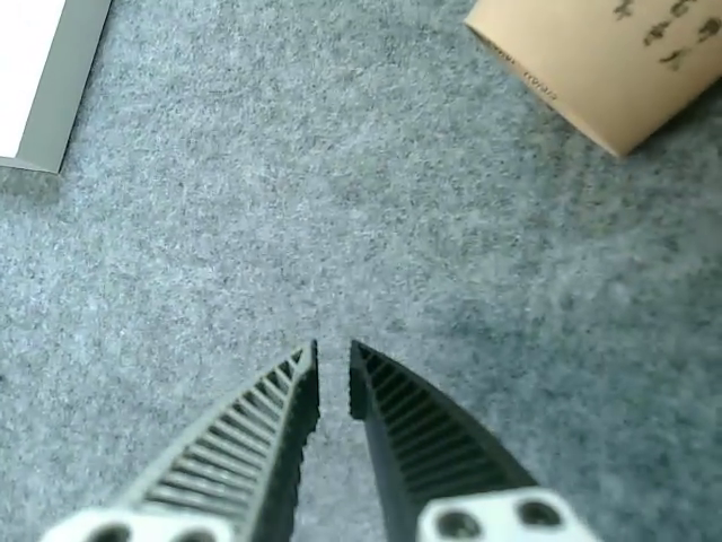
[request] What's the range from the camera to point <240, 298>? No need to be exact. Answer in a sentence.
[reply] Seen from the camera, point <240, 298> lies at a depth of 19 centimeters.
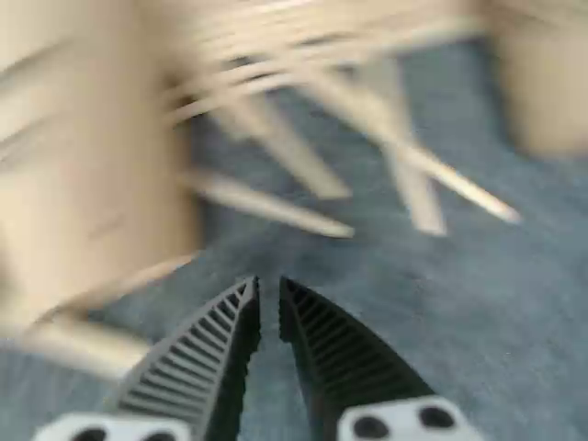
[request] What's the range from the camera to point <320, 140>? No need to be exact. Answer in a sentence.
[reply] Seen from the camera, point <320, 140> lies at a depth of 17 centimeters.
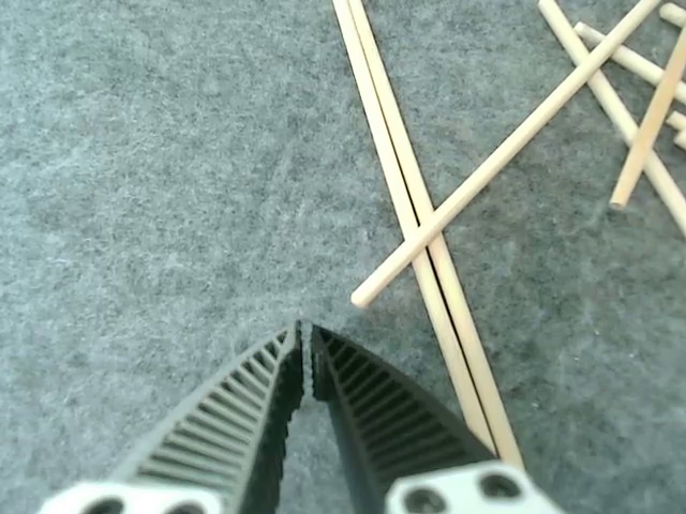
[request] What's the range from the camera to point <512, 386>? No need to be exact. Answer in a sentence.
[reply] Seen from the camera, point <512, 386> lies at a depth of 15 centimeters.
